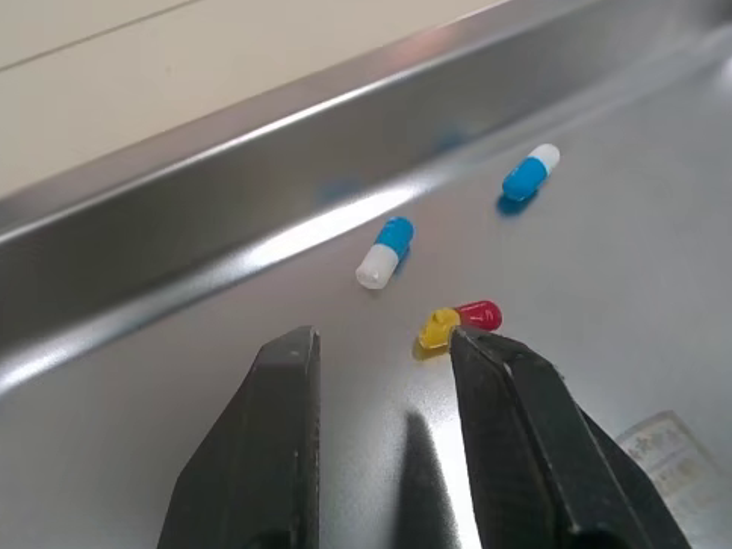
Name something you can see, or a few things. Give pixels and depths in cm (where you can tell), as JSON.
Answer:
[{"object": "red-yellow capsule", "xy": [459, 321]}, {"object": "blue-white capsule", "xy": [384, 251], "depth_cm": 13.8}]

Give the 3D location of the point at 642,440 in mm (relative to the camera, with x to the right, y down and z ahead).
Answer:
(56, 34, 121)

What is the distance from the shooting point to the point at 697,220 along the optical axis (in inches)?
6.02

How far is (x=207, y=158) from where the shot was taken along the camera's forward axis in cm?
12.6

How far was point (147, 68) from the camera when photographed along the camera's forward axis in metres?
0.184

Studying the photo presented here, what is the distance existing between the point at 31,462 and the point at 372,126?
104 millimetres

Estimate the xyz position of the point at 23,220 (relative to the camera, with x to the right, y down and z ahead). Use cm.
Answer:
(-6.8, -1.1, 11.4)

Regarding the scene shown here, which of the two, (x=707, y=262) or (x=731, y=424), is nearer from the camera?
(x=731, y=424)

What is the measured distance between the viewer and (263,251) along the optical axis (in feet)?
0.460

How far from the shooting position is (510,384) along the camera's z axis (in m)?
0.074

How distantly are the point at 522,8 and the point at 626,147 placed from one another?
0.156 ft

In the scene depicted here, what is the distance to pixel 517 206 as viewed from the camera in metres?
0.155

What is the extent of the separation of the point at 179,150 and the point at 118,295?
0.034 metres

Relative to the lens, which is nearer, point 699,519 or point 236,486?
point 236,486

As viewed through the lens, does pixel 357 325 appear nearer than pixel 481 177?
Yes

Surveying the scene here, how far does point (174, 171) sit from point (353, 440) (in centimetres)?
6.7

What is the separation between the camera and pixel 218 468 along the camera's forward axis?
0.210 feet

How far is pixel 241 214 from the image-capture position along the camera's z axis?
0.134 meters
